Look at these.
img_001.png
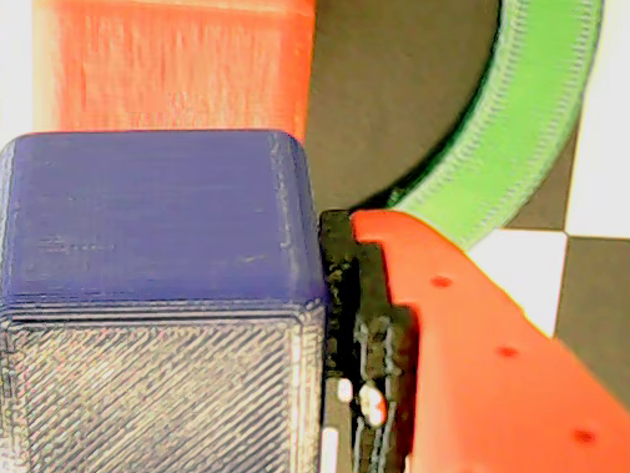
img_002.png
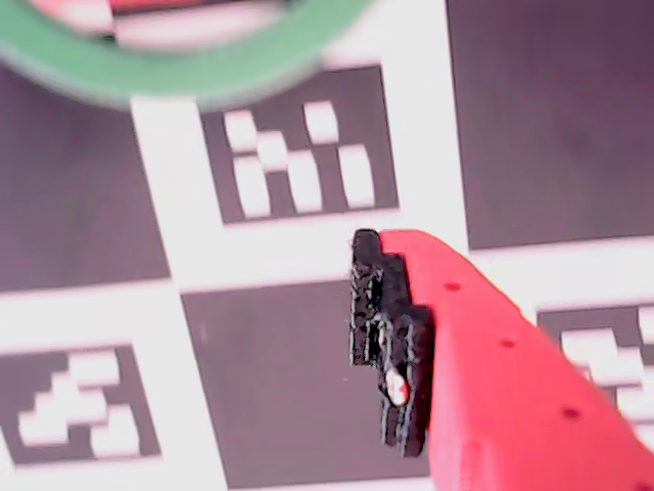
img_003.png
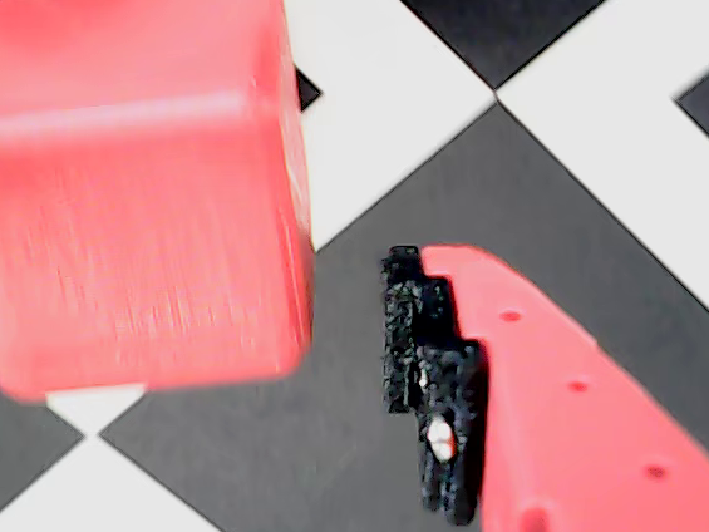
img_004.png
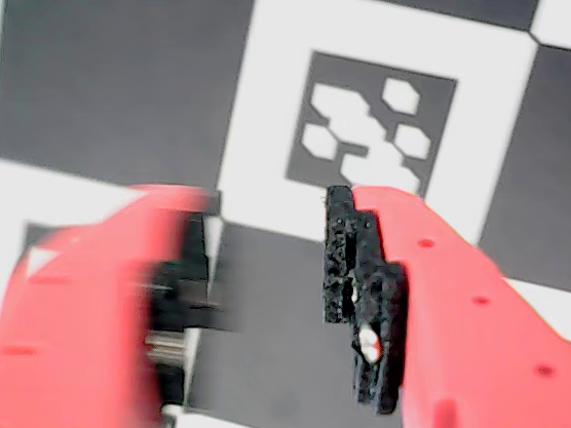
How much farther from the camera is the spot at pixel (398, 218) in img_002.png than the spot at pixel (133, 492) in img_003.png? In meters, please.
0.069
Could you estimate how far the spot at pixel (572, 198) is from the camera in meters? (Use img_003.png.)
0.074
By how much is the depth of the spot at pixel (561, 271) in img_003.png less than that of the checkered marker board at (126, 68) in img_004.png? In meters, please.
0.129
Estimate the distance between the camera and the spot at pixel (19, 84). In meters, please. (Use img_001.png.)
0.099
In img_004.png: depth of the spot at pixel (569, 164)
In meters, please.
0.192
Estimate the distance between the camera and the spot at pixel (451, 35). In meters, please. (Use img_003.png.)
0.068
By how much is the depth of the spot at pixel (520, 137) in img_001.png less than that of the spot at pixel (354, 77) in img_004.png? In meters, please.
0.094
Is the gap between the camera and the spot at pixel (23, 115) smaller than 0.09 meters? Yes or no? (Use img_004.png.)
no
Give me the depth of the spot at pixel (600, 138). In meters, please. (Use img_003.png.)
0.072
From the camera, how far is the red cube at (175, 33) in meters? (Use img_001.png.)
0.085
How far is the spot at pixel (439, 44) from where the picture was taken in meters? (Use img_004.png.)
0.187
